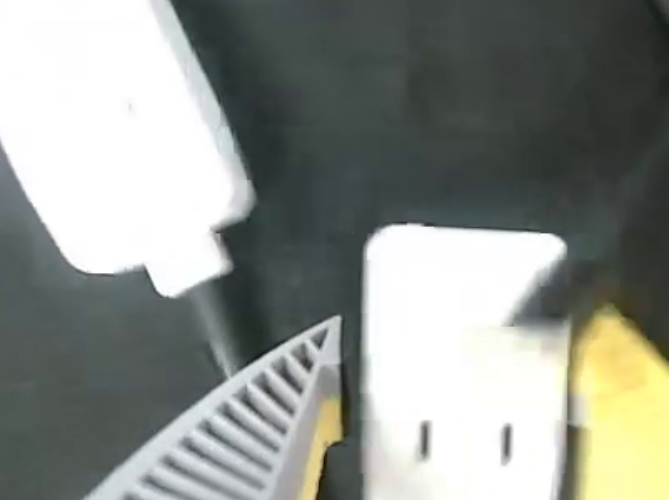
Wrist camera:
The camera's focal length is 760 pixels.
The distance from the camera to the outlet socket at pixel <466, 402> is 10.8 cm.
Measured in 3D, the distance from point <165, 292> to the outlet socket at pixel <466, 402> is 5.7 cm.
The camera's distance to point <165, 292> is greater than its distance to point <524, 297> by 2.9 cm.
